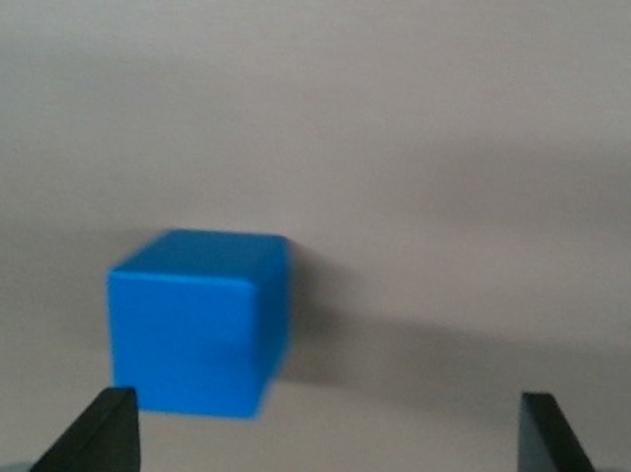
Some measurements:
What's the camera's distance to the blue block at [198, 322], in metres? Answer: About 0.208 m from the camera.
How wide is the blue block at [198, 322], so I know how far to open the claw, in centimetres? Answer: 6.6 cm, roughly.
